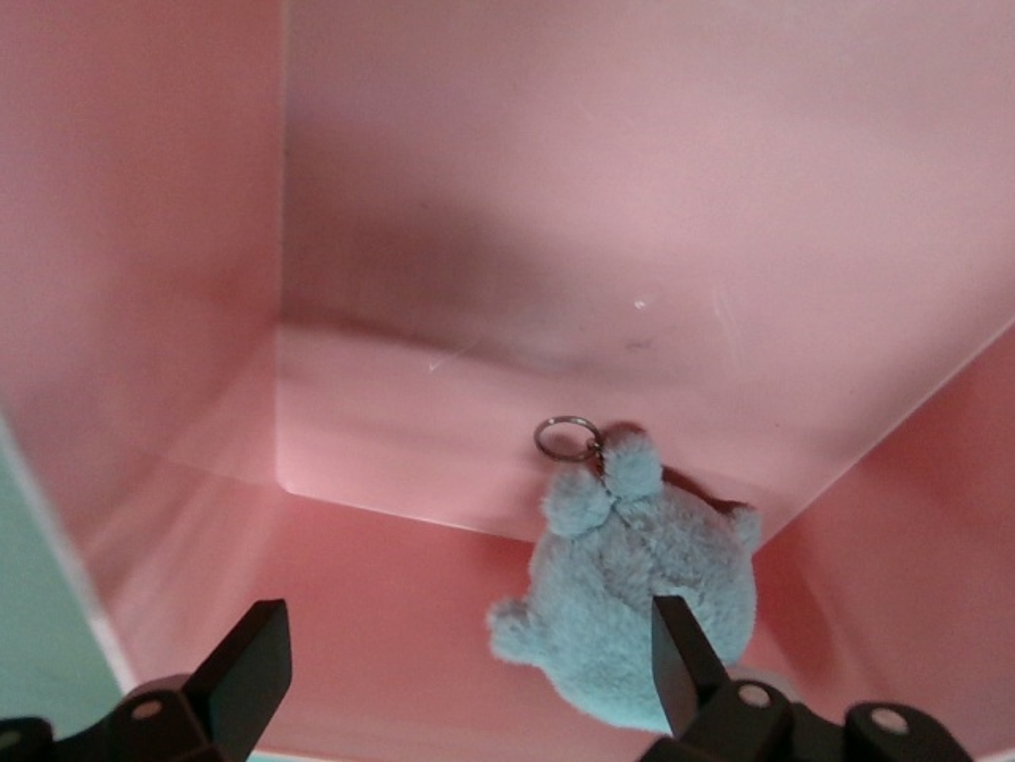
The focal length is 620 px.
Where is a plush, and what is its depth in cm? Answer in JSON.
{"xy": [628, 538], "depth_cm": 21.6}
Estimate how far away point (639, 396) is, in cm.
21.8
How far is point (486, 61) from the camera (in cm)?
14.3
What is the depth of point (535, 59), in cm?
14.2
